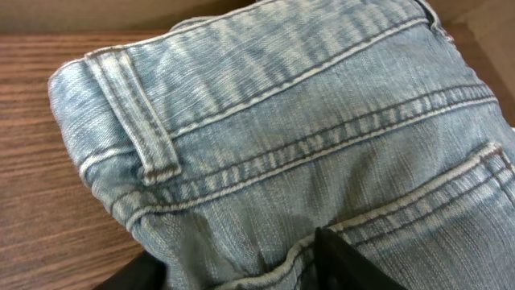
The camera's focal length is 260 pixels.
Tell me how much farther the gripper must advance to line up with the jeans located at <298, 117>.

The jeans located at <298, 117> is 0.019 meters ahead.

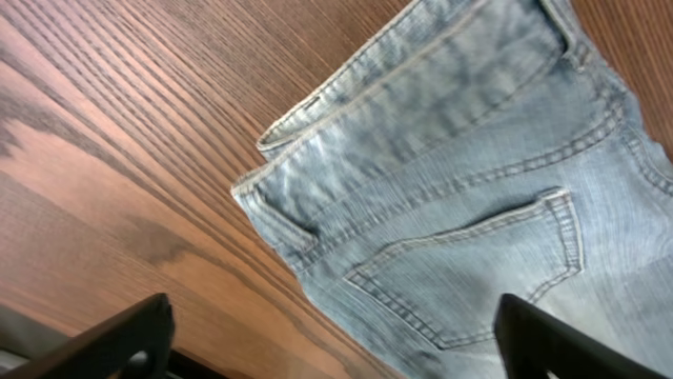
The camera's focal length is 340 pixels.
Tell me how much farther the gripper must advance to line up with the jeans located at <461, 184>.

The jeans located at <461, 184> is 0.123 meters ahead.

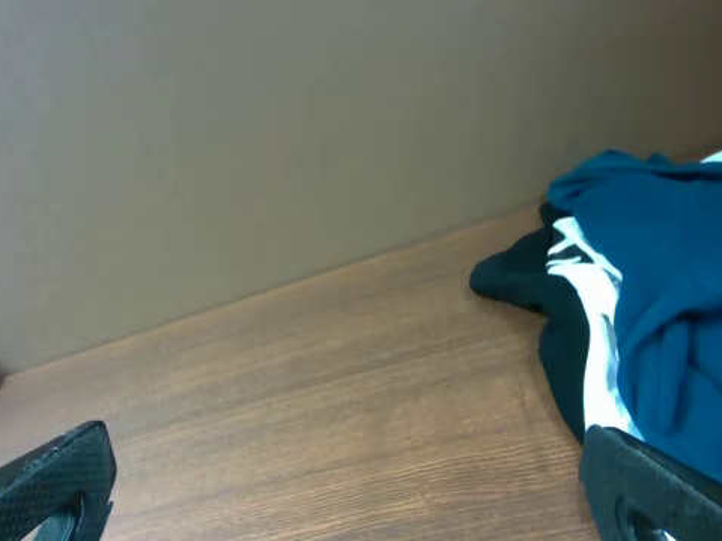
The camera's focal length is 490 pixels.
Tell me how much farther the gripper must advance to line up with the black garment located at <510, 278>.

The black garment located at <510, 278> is 0.326 meters ahead.

